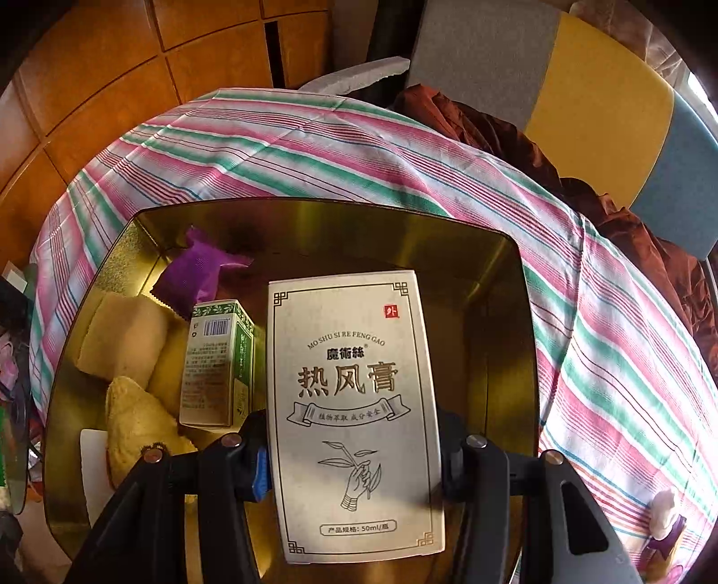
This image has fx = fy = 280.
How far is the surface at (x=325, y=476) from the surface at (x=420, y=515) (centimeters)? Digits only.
3
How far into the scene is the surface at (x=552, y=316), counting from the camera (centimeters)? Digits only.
16
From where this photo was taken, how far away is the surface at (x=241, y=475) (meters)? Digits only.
0.07
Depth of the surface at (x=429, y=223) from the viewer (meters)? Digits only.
0.14
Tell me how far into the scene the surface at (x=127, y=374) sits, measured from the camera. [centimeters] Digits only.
12
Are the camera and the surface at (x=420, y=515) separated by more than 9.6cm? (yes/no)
No.
